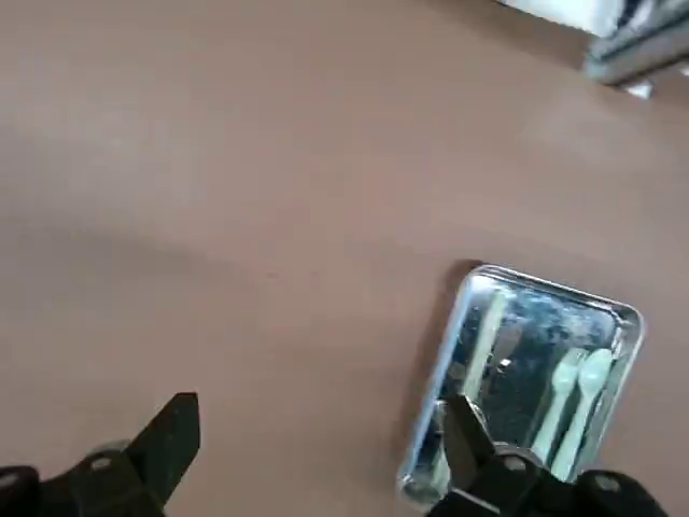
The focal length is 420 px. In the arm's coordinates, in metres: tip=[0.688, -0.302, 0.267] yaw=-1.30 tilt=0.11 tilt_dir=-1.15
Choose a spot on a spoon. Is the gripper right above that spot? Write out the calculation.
Spoon: at (594, 371)
Where the gripper would land: (313, 285)
Error right in the image ≈ 0.303 m
Error up in the image ≈ -0.098 m
Image right, in the arm's axes = (cos(yaw), sin(yaw)) = (cos(-1.30), sin(-1.30)) = (0.267, -0.964)
Image up, in the arm's axes = (-sin(yaw), cos(yaw)) = (0.964, 0.267)
Move = error right * image right + error up * image up = 0.303 * (0.267, -0.964) + (-0.098) * (0.964, 0.267) = (-0.014, -0.318) m
New position = tip + move = (0.688, -0.302) + (-0.014, -0.318) = (0.674, -0.620) m
Length of the move = sqrt((-0.014)^2 + (-0.318)^2) = 0.318 m
Lined up (within 0.02 m)? 0.318 >= 0.02, so no
